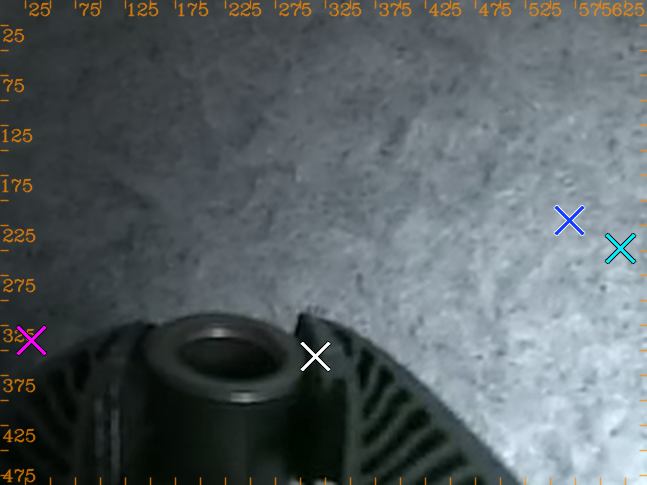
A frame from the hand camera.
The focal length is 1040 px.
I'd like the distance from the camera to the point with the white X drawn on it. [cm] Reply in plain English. Seen from the camera, the point with the white X drawn on it lies at a depth of 12.4 cm.
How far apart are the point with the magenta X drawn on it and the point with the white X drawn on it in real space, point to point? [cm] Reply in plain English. The distance from the point with the magenta X drawn on it to the point with the white X drawn on it is 7.7 cm.
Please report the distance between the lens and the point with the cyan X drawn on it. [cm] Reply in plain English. The point with the cyan X drawn on it is at a depth of 20.1 cm.
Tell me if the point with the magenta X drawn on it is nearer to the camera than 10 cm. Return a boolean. false
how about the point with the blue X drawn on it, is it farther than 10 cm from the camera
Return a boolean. true
